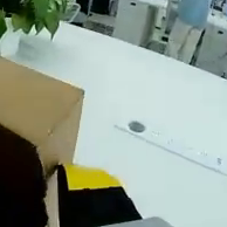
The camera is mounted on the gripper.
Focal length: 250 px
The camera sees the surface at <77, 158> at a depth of 1.4 feet.
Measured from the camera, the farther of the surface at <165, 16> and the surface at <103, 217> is the surface at <165, 16>.
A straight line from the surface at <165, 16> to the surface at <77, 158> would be 9.7 feet long.
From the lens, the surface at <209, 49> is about 9.1 feet away.
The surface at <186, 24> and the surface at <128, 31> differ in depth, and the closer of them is the surface at <186, 24>.
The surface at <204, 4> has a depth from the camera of 7.7 feet.
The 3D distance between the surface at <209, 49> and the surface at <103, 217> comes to 9.9 feet.
